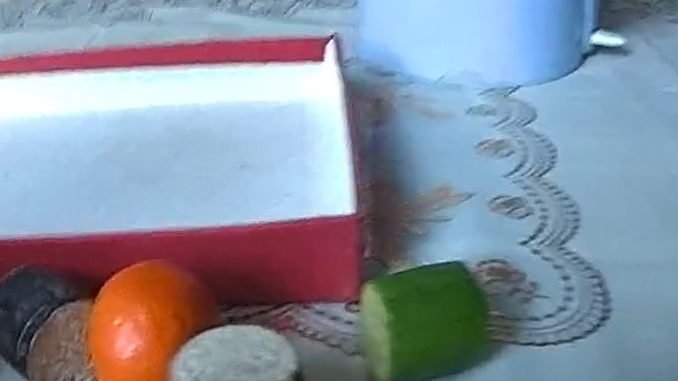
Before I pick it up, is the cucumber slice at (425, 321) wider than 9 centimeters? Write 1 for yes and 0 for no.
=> 0
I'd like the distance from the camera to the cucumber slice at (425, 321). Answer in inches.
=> roughly 8.3 inches
